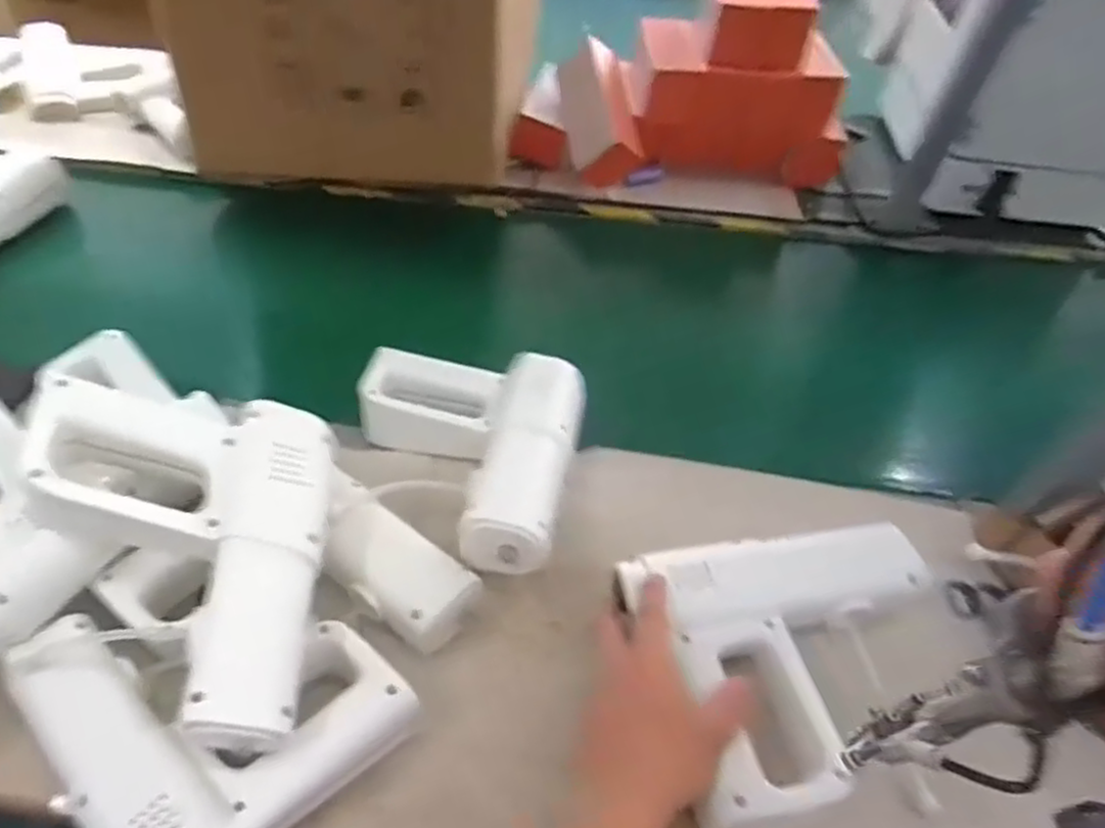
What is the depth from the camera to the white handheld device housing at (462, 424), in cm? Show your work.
Edges: (358, 404), (586, 404)
True span parallel to the image plane ≈ 18.2 cm
Span in the image = 586 - 358 = 228 px
Focal length ≈ 750 px
Depth = focal length · true span / span in the image = 750 · 18.2 / 228 = 59.9 cm
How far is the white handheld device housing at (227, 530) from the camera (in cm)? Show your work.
Edges: (255, 402), (255, 757)
True span parallel to the image plane ≈ 22.0 cm
Span in the image = 757 - 402 = 355 px
Depth = focal length · true span / span in the image = 750 · 22.0 / 355 = 46.5 cm
